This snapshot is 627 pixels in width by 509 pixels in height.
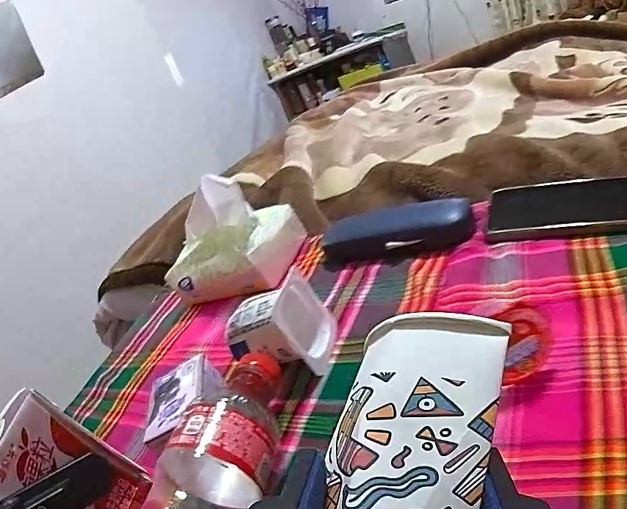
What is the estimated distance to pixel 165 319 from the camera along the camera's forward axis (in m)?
0.53

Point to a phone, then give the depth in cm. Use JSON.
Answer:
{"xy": [581, 206], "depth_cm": 31.8}

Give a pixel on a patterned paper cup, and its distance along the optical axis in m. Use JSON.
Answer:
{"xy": [415, 474], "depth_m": 0.093}

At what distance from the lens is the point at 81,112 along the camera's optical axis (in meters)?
1.51

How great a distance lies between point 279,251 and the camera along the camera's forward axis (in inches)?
18.34

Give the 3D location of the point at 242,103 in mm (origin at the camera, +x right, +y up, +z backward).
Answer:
(-392, 804, -2295)

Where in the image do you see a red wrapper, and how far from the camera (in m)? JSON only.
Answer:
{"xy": [525, 341], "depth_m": 0.210}

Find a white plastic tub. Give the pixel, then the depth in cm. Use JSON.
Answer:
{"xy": [279, 319], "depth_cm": 29.0}

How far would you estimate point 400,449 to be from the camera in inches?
3.90

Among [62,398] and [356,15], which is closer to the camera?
[62,398]

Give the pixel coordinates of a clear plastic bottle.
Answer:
(220, 452)

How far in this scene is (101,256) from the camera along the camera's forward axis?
1.53m

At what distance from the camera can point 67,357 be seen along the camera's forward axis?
4.381ft

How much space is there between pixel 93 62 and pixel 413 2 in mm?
1757

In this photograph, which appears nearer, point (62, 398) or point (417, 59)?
point (62, 398)

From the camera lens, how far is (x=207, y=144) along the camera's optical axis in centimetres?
205.3

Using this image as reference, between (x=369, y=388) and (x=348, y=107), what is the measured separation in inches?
56.49

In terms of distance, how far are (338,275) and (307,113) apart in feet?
3.65

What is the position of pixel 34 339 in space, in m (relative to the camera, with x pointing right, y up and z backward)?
(-0.912, -0.216, -1.248)

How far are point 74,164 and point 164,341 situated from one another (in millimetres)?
1309

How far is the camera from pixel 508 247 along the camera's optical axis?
32.6 cm

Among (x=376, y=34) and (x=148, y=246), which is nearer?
(x=148, y=246)

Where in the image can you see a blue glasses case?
[397,231]
